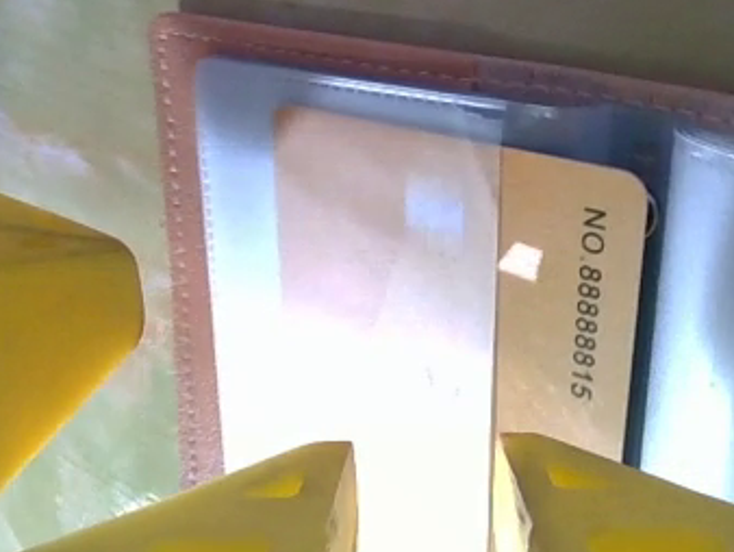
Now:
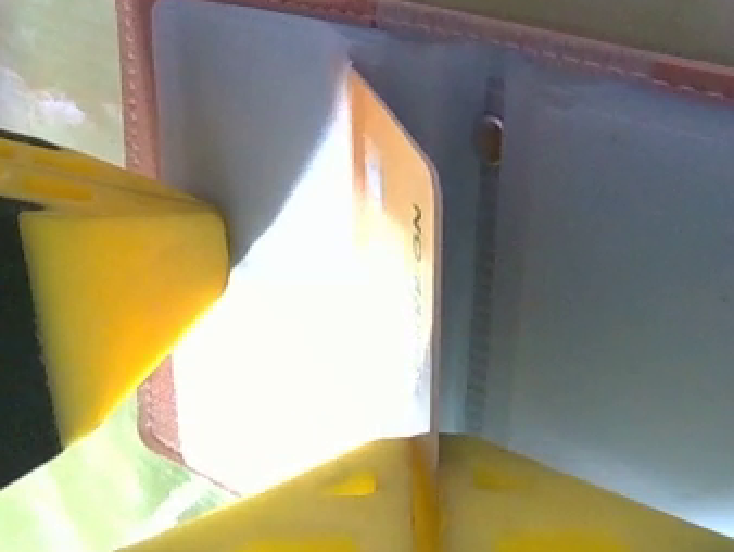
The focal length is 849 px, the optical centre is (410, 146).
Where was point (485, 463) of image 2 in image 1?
on the gripper
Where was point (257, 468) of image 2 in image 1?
out of view
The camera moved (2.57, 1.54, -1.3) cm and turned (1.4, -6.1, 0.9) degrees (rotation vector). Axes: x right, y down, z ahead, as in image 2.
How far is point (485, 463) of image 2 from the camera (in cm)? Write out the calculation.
Same point in image 1: it moves with the camera, so can't triangulate
Depth by eye ≈ 8.2 cm
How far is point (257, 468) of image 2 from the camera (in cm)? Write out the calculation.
Same point in image 1: out of view, so can't triangulate
Depth by eye ≈ 16.5 cm
